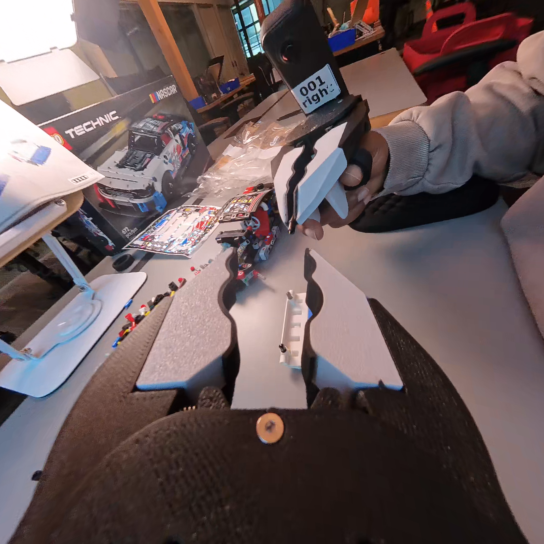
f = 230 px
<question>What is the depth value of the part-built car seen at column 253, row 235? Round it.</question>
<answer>0.36 m.</answer>
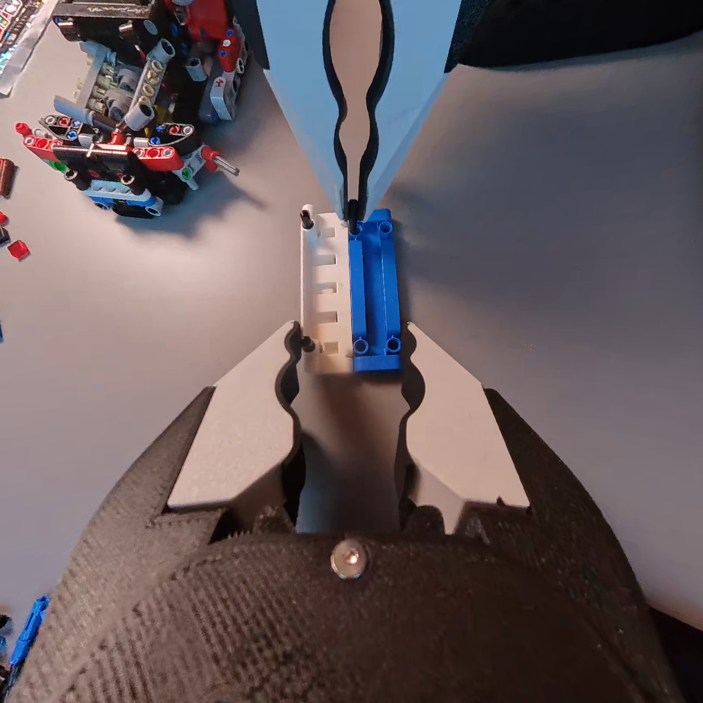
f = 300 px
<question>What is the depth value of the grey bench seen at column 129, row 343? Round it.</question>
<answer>0.16 m.</answer>
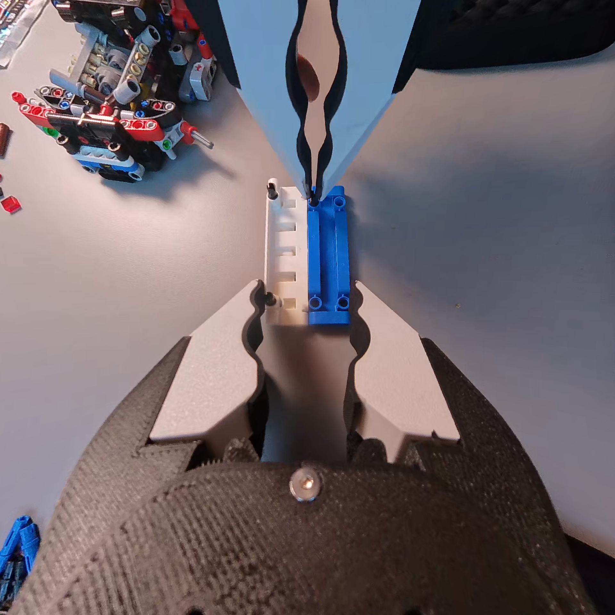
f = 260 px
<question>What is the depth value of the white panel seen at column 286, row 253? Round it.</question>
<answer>0.16 m.</answer>
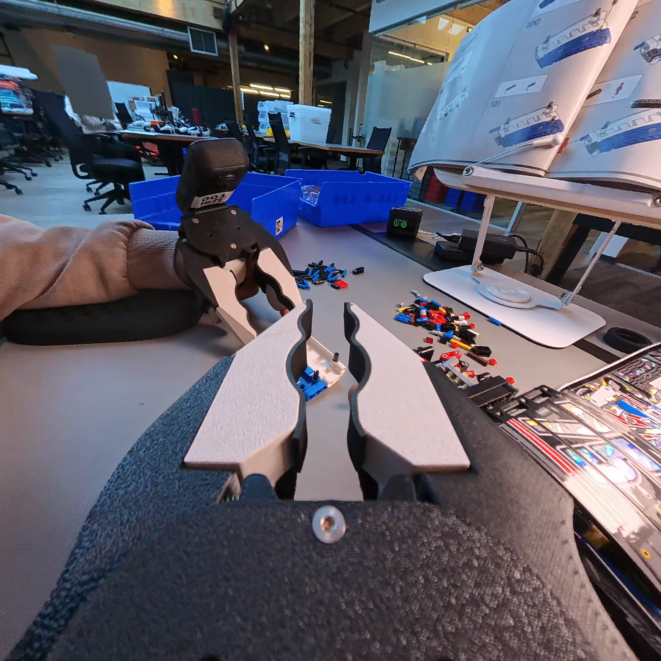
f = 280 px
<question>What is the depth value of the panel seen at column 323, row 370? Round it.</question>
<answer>0.26 m.</answer>
